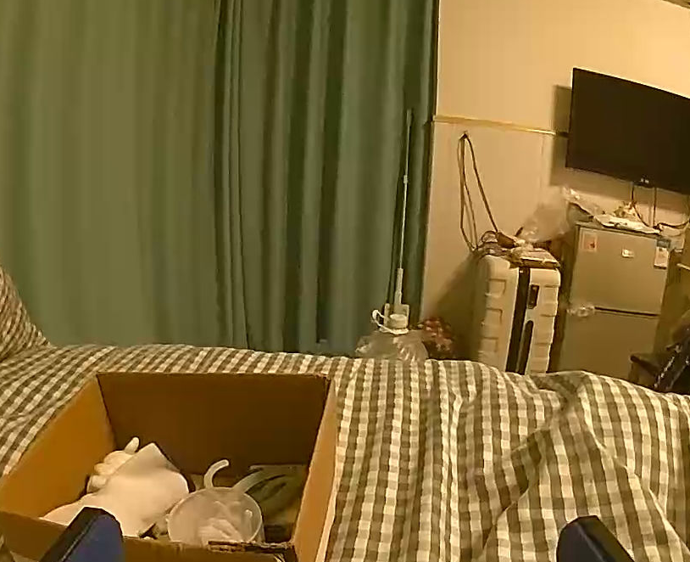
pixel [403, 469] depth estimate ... 0.45m
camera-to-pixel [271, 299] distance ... 2.42m
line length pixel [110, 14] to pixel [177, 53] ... 0.51m
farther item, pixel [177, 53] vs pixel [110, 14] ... Pixel [177, 53]
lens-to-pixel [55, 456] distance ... 0.35m
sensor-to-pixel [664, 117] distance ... 1.91m
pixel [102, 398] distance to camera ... 0.44m
